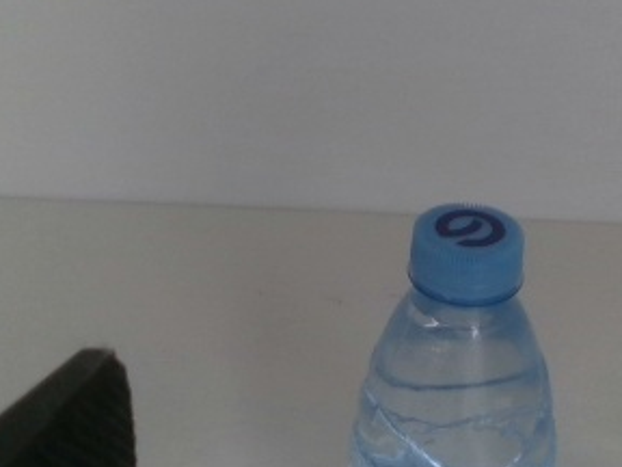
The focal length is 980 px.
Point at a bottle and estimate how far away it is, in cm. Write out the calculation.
Position in the image: (461, 394)
Edge pixels: (368, 372), (547, 372)
Span in pixels = 547 − 368 = 179 px
Actual span ≈ 5.1 cm
Distance from the camera = focal length × actual span ÷ span in pixels = 980 × 5.1 ÷ 179 = 27.9 cm
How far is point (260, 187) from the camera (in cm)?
59.6
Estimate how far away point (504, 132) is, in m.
0.568
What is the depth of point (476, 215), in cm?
26.7
